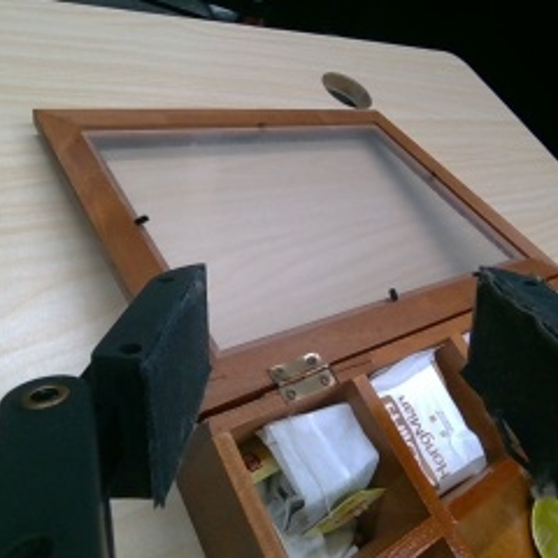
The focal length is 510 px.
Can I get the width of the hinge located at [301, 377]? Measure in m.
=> 0.014 metres
